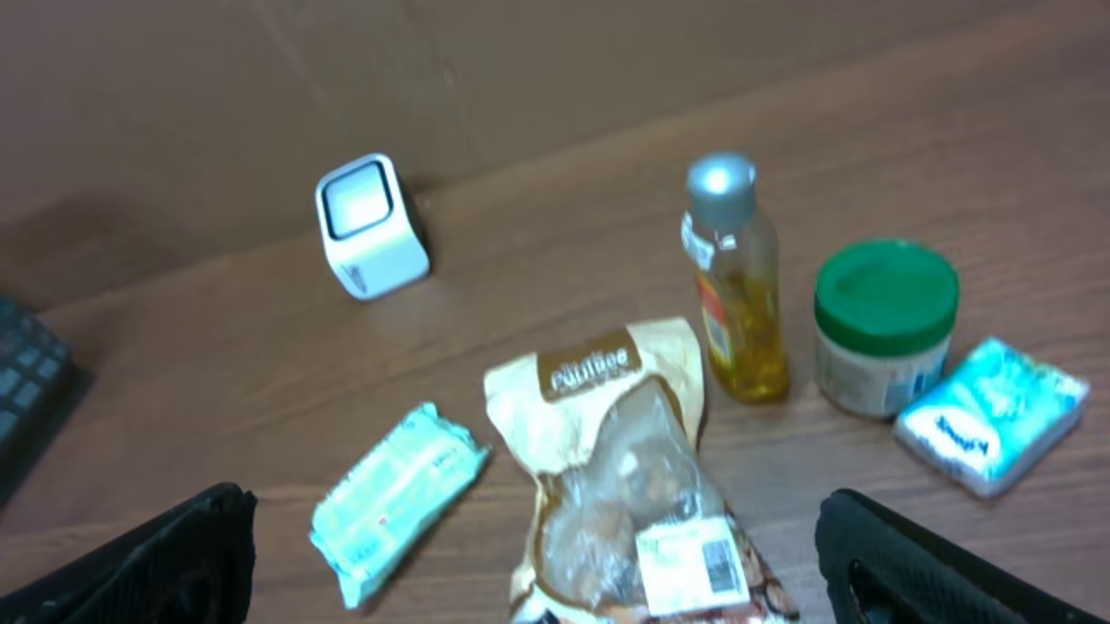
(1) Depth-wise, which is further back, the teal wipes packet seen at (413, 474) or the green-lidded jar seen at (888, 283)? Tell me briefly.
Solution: The teal wipes packet is further.
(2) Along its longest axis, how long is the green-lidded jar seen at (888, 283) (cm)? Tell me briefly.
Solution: About 9.7 centimetres, I think.
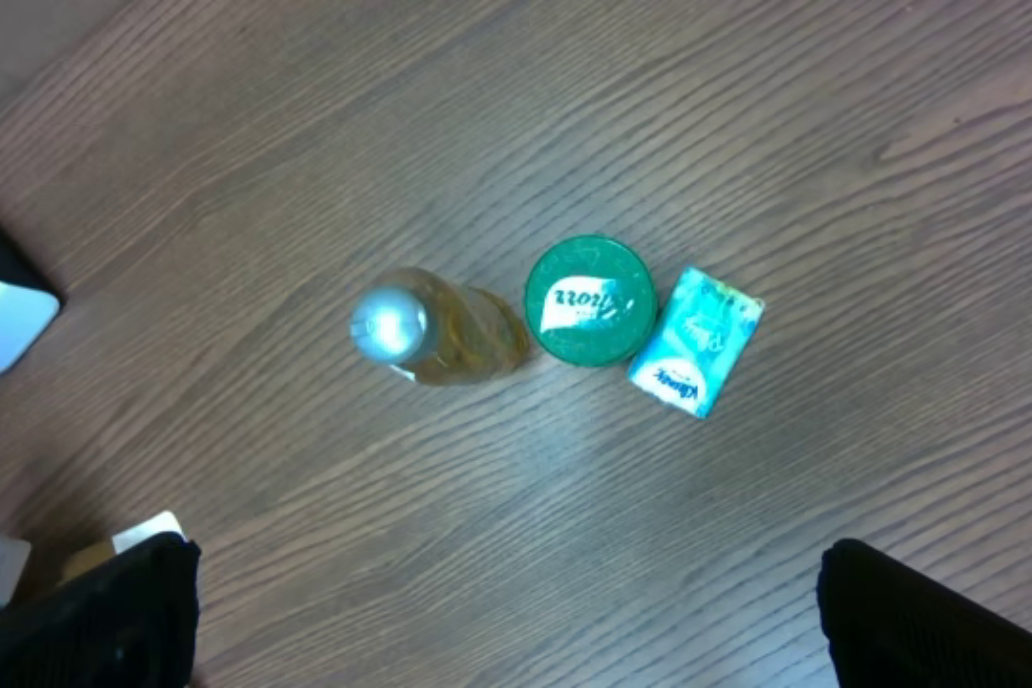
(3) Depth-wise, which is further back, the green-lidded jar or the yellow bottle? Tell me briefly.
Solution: The green-lidded jar is further.
